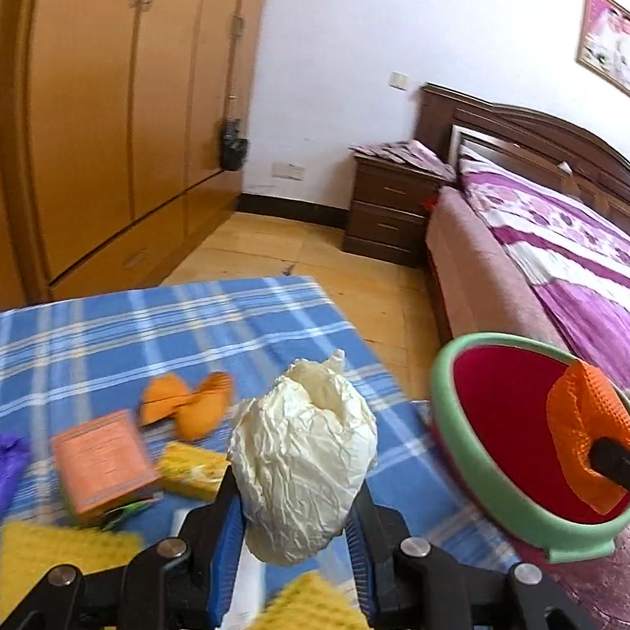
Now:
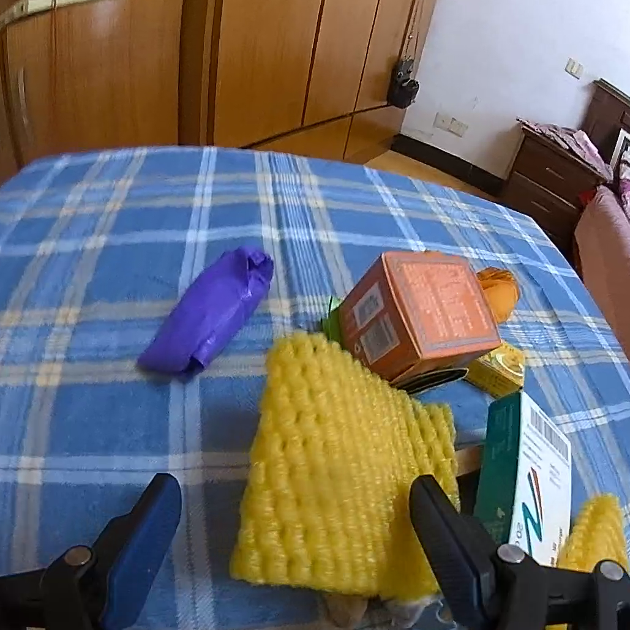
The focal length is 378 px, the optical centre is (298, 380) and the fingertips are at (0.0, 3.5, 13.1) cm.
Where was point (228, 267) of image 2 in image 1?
out of view
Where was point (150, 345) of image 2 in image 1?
out of view
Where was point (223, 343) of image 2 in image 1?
[4, 508]
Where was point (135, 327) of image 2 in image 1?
out of view
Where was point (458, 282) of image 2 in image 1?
[114, 439]
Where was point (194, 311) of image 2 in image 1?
out of view
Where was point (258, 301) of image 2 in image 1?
[24, 469]
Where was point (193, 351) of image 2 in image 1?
out of view
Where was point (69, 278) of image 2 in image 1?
out of view
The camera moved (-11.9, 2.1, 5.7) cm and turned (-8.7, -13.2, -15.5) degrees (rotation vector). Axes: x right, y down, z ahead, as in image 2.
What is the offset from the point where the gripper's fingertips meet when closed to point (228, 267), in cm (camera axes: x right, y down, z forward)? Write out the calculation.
Match in image 1: out of view, so can't triangulate
Estimated depth ~ 16.7 cm
Right of the camera ~ -3.2 cm
Down from the camera ~ -5.2 cm
From the fingertips = (right, down, depth) - fingertips = (-3.2, -5.2, 16.7) - (0.0, 3.5, 13.1) = (-3.2, -8.7, 3.6) cm
Between the fingers? no
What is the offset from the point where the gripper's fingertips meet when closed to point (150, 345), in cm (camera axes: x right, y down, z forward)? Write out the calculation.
Match in image 1: out of view, so can't triangulate
Estimated depth ~ 15.6 cm
Right of the camera ~ -6.5 cm
Down from the camera ~ -1.6 cm
From the fingertips = (right, down, depth) - fingertips = (-6.5, -1.6, 15.6) - (0.0, 3.5, 13.1) = (-6.5, -5.1, 2.5) cm
Between the fingers? no
